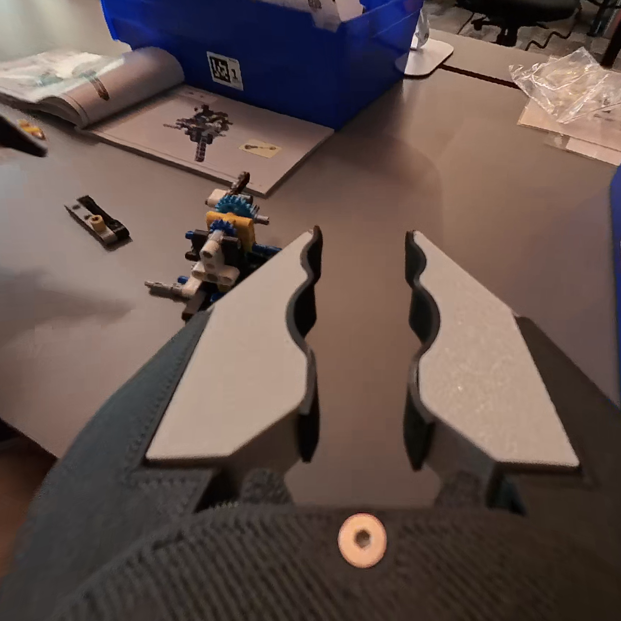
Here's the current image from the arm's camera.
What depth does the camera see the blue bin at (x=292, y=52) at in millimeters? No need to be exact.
339 mm
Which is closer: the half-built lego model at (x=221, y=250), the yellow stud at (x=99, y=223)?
The half-built lego model
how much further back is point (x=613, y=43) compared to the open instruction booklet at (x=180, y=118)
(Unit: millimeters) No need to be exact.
1016 mm
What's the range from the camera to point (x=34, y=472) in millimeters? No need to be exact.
208 mm
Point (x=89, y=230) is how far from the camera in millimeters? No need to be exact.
293 mm
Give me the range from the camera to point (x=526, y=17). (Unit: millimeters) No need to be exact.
1744 mm
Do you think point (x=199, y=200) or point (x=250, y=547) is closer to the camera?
Point (x=250, y=547)
